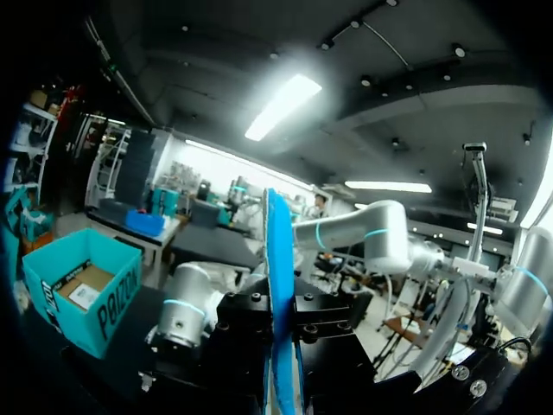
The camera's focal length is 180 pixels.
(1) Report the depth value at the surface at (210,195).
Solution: ~494.5 cm
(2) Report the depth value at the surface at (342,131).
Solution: ~280.4 cm
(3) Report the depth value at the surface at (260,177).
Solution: ~532.6 cm
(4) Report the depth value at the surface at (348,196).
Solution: ~561.0 cm
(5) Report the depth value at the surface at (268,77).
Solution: ~230.1 cm
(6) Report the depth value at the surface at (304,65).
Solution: ~187.4 cm
